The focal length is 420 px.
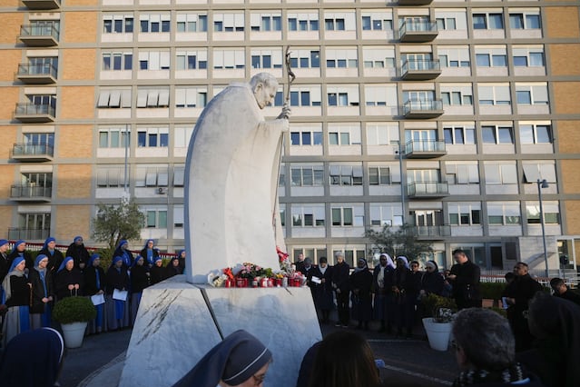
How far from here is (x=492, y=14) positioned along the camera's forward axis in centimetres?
3916

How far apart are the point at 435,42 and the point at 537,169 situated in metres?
14.2

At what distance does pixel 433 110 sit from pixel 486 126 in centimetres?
523

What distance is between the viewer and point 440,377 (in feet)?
21.9

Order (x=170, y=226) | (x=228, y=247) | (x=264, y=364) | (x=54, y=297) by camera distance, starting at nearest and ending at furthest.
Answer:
(x=264, y=364), (x=228, y=247), (x=54, y=297), (x=170, y=226)

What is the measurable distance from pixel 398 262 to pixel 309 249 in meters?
24.8

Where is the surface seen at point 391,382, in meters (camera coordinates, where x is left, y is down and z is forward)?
(-0.22, 0.40, 0.88)

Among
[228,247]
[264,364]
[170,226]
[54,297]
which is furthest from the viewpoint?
[170,226]

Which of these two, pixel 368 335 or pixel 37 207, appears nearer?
pixel 368 335

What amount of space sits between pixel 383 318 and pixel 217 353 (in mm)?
9880

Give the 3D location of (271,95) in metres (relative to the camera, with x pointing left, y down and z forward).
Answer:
(0.32, -1.68, 7.25)

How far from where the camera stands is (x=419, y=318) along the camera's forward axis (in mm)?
10309

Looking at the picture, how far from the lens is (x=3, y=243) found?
9.22 m

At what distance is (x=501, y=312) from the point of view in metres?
8.90

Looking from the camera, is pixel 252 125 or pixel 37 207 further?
pixel 37 207

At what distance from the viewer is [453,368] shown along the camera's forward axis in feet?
23.9

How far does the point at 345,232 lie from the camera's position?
1407 inches

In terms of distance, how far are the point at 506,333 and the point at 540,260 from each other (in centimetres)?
3707

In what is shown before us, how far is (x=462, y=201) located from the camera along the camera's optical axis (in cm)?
3696

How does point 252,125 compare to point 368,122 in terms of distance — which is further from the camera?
point 368,122

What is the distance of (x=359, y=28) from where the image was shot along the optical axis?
125ft

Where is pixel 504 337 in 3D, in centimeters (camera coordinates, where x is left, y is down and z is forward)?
(-104, 70, 206)

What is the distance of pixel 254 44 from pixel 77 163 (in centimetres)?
1849
